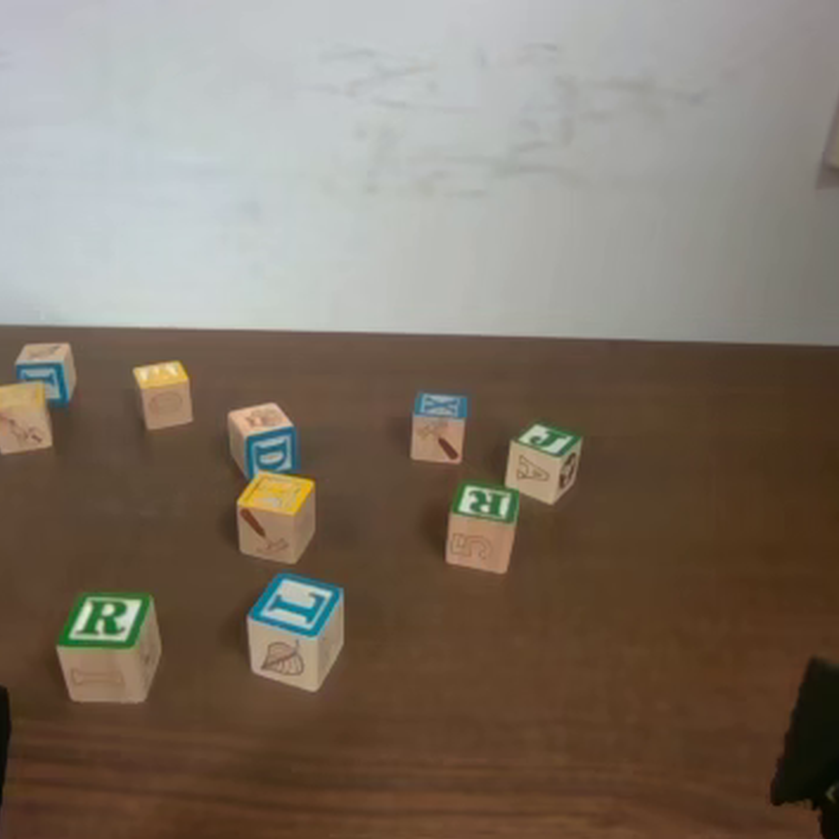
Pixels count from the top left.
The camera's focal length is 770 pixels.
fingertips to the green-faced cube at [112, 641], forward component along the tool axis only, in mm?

Close to 160 millimetres.

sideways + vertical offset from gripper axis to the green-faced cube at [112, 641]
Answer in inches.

The gripper should go 3.8 inches to the left and 5.0 inches down.

